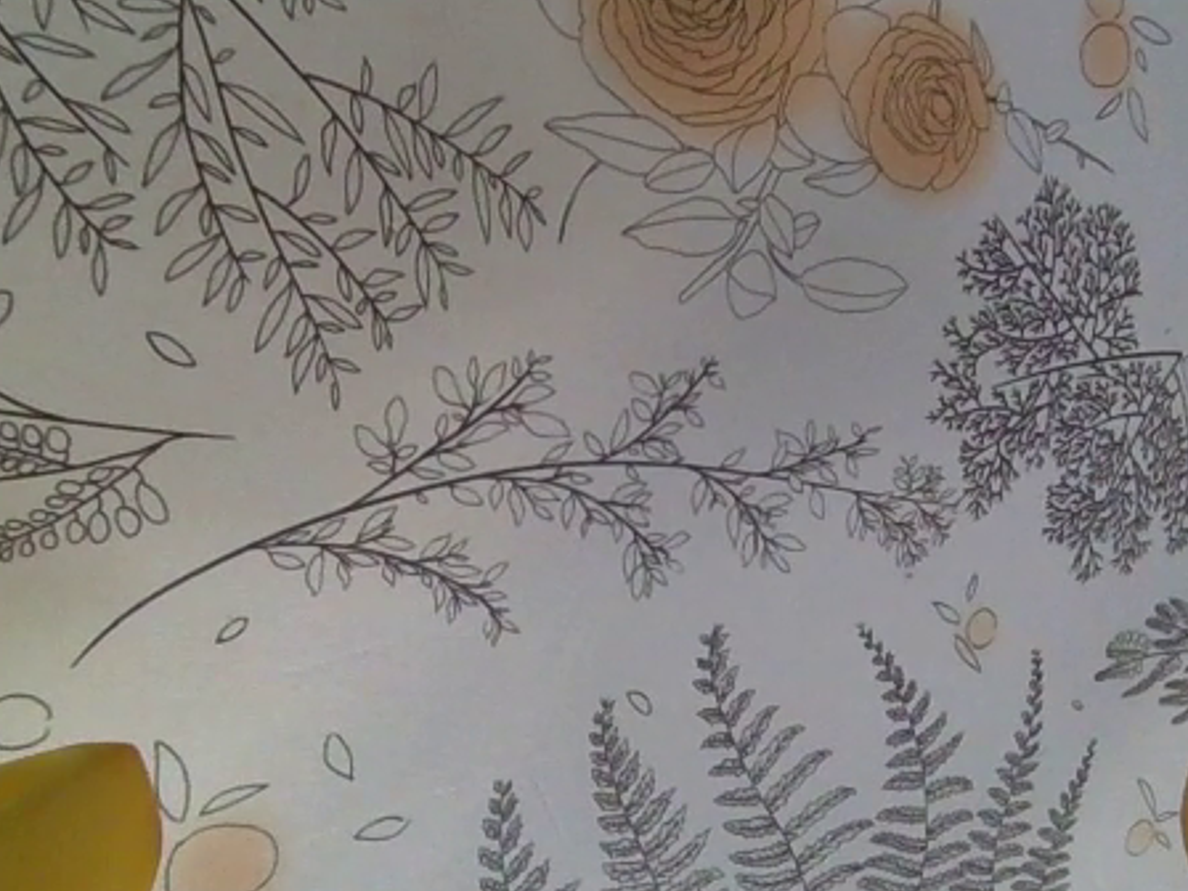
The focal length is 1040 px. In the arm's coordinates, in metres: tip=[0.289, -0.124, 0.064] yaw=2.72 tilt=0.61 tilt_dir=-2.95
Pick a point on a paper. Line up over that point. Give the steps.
Paper: at (658, 346)
Spot straight below the gripper: (476, 631)
Error right in the image ≈ 0.027 m
Error up in the image ≈ 0.036 m
Image right, in the arm's axes = (cos(yaw), sin(yaw)) = (cos(2.72), sin(2.72)) = (-0.912, 0.409)
Image up, in the arm's axes = (-sin(yaw), cos(yaw)) = (-0.409, -0.912)
Move = error right × image right + error up × image up = 0.027 × (-0.912, 0.409) + 0.036 × (-0.409, -0.912) = (-0.039, -0.022) m
New position = tip + move = (0.289, -0.124) + (-0.039, -0.022) = (0.250, -0.146) m
Length of the move = √((-0.039)² + (-0.022)²) = 0.045 m
Lined up before the move (within 0.02 m)? 0.045 ≥ 0.02, so no
